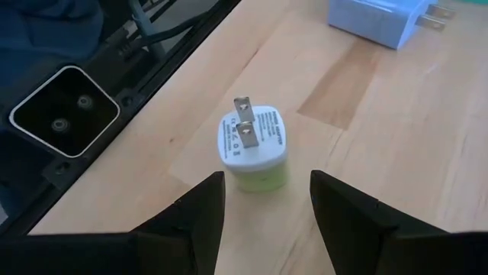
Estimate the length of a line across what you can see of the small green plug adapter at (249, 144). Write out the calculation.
Actual span ≈ 3.1 cm
Edges: (217, 144), (286, 144)
Span in the image = 286 - 217 = 69 px
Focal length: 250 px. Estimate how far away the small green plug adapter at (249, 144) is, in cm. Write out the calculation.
Distance = focal length * actual span / span in the image = 250 * 3.1 / 69 = 11.2 cm
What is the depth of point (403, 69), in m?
0.16
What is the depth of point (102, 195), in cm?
14.8
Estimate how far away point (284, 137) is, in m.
0.11
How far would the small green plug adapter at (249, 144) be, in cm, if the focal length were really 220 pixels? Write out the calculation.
Distance = focal length * actual span / span in the image = 220 * 3.1 / 69 = 9.9 cm
